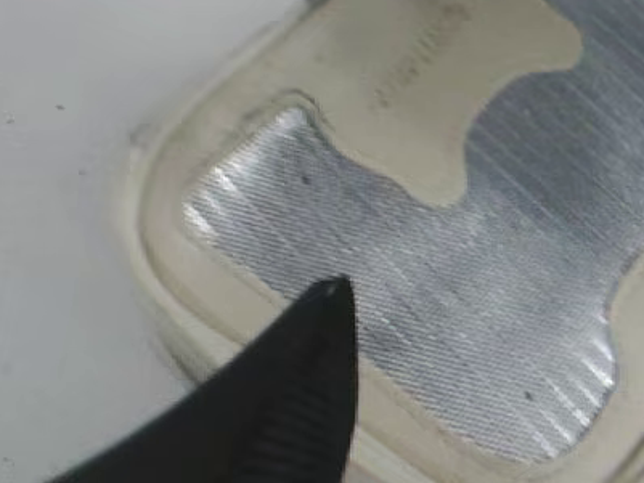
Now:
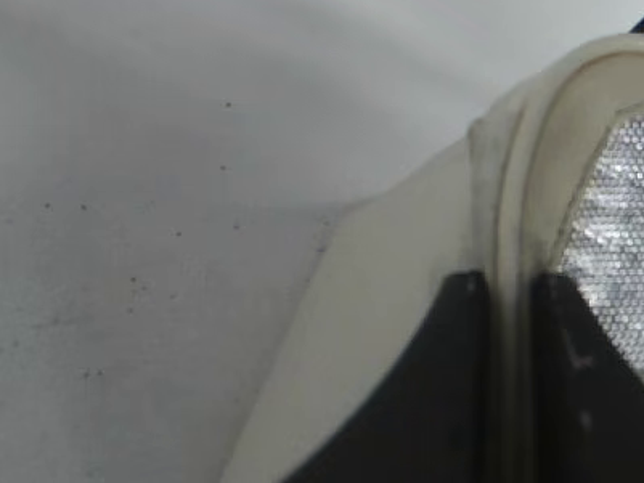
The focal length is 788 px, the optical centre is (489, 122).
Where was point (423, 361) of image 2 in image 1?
on the gripper
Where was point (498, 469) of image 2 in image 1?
moved
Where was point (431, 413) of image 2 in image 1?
on the gripper
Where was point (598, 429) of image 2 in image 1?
on the gripper
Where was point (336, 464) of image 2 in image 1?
on the gripper
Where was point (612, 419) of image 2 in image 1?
on the gripper
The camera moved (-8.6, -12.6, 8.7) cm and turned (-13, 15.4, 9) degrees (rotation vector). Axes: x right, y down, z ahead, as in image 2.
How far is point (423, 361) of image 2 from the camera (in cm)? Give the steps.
Same point in image 1: it moves with the camera, so can't triangulate
Depth: about 9.1 cm
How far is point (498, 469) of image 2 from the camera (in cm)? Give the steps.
Same point in image 1: it moved, so can't triangulate
Depth: about 9.8 cm
